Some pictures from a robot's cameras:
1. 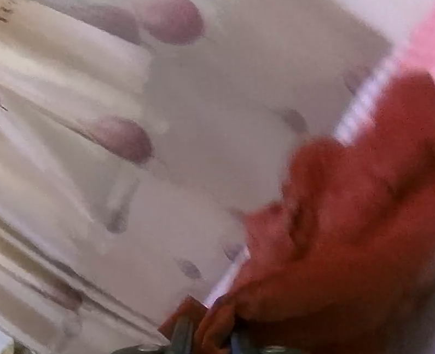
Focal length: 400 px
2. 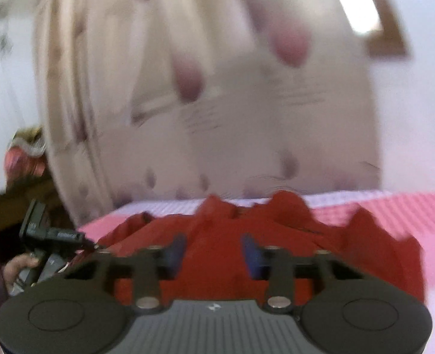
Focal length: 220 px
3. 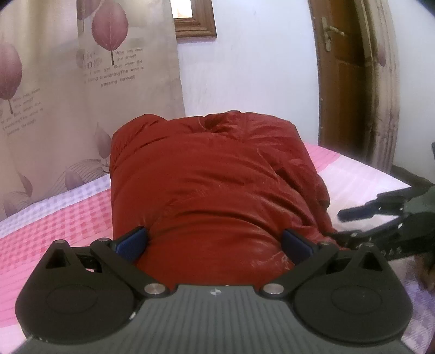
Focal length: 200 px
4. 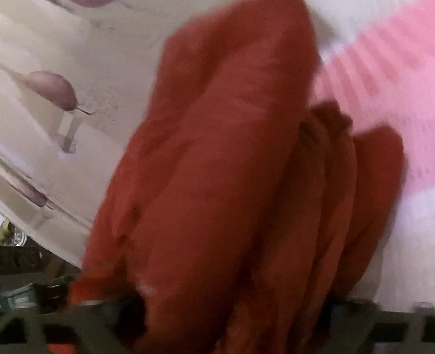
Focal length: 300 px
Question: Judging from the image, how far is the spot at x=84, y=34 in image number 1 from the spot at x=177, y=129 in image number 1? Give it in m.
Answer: ~0.274 m

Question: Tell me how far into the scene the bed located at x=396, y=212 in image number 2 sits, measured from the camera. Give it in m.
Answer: I'd estimate 0.342 m.

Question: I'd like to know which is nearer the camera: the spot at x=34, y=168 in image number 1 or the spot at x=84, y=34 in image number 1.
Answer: The spot at x=84, y=34 in image number 1, it seems.

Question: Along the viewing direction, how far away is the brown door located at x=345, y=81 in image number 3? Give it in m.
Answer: It's roughly 0.789 m from the lens.

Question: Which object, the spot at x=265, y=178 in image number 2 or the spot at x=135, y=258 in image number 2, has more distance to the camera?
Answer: Probably the spot at x=265, y=178 in image number 2.

